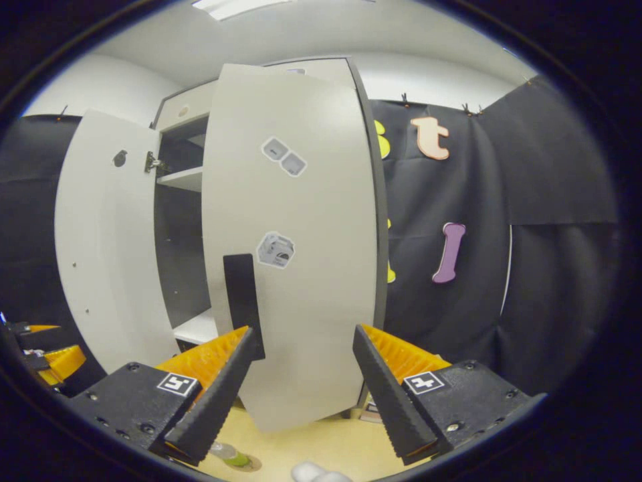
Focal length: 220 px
- point-to-point distance point 366,274–point 129,283 (centimeters): 42
- point 134,334 camera depth (centimeters): 26
- measured depth of point 460,132 (centimeters): 69
- depth reading for point 167,119 (centimeters): 32
- point 136,241 depth value (centimeters): 30
